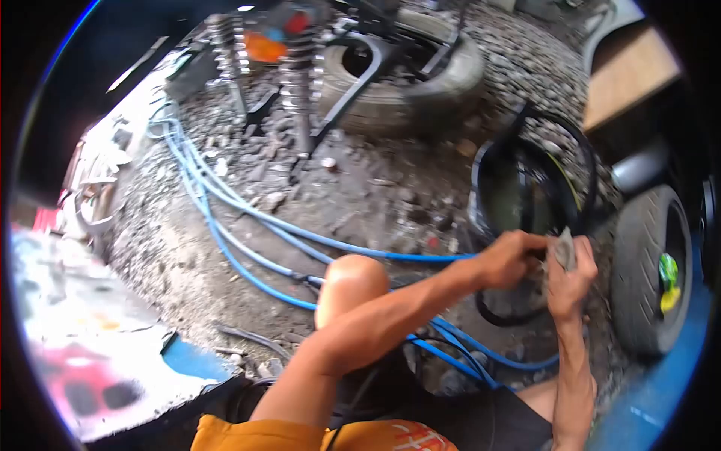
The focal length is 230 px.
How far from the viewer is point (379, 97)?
0.488m

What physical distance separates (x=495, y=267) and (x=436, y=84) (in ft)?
1.615

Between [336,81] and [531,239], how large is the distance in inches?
23.39

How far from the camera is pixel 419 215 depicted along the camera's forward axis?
0.616 metres

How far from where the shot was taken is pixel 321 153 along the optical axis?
692mm

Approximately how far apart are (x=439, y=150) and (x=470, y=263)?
468mm

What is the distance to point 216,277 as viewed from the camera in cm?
64.6

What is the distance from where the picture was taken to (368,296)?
1.015 ft

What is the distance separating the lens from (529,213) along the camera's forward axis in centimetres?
37.0

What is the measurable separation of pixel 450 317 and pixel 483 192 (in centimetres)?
34.0

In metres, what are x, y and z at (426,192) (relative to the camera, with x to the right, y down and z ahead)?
(0.165, -0.116, 0.620)

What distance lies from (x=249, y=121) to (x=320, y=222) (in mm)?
336

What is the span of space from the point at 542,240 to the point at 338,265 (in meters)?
0.304

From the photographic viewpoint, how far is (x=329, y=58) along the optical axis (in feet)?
1.933

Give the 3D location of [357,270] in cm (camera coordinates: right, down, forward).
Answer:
(-1.3, 4.9, 31.8)

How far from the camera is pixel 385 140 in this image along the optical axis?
25.53 inches

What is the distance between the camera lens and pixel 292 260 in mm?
609

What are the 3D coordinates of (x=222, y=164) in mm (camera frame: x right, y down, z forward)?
(-567, -273, 748)
